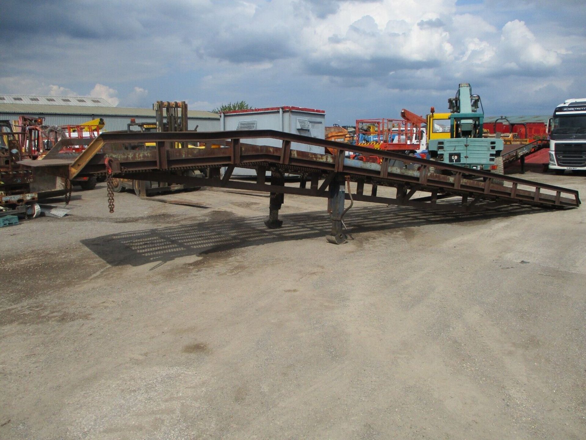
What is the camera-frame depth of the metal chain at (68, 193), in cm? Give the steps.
Edge pixels: (67, 178), (67, 205)
Actual size parallel to the image plane: about 36.0 cm
Size in pixels = 205 - 178 = 27 px
Focal length: about 450 px
Depth = focal length * actual size / size in pixels = 450 * 36.0 / 27 = 600.0 cm
